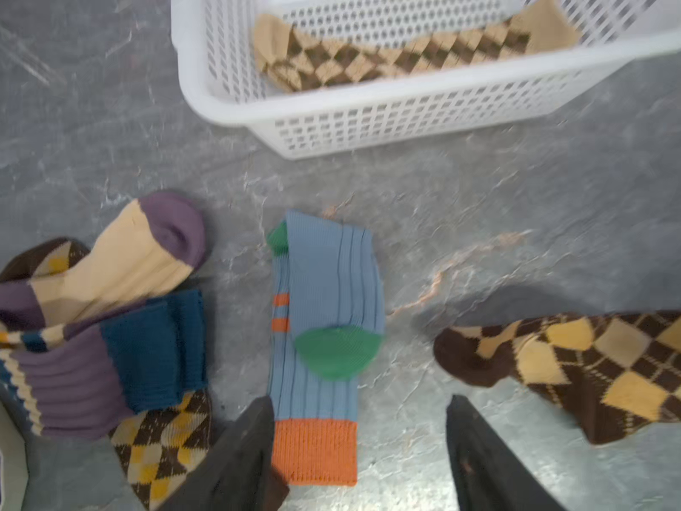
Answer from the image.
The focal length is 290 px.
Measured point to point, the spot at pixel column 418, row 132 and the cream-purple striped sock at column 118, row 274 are 11.0 inches apart.
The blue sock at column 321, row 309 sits 9.2 inches from the camera.
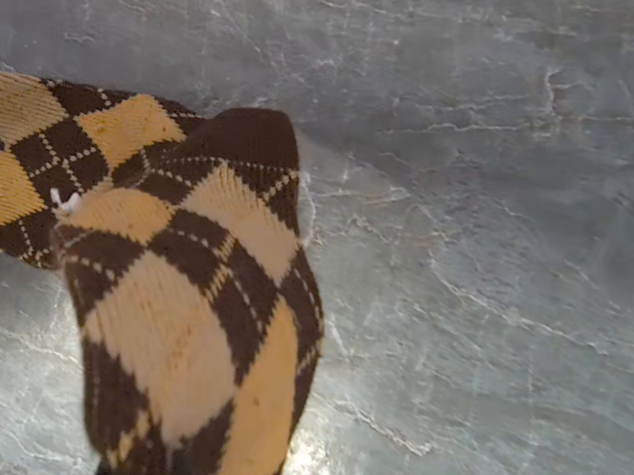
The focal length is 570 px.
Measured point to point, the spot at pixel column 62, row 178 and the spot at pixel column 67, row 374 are 3.2 inches apart.
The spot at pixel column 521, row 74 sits 8.7 inches from the camera.
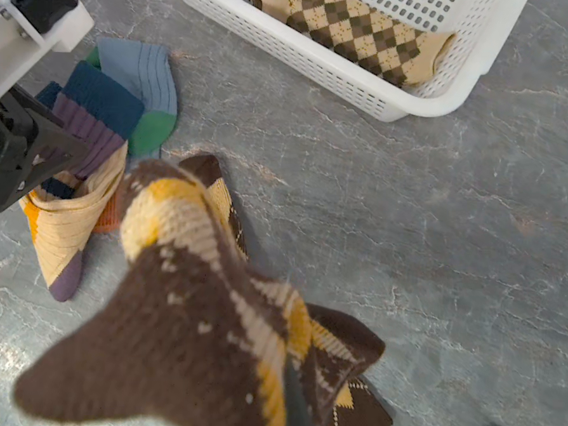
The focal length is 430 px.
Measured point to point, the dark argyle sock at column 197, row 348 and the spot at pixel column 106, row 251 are 13.8 inches apart.
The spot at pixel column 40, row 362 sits 2.9 inches from the camera.
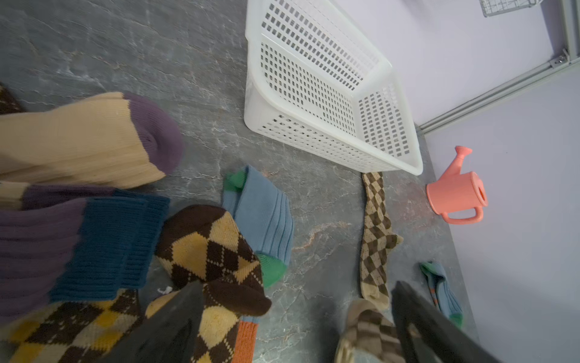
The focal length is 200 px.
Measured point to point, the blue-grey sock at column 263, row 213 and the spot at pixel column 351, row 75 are 14.6 inches apart.
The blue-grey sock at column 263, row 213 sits 9.7 inches from the camera.
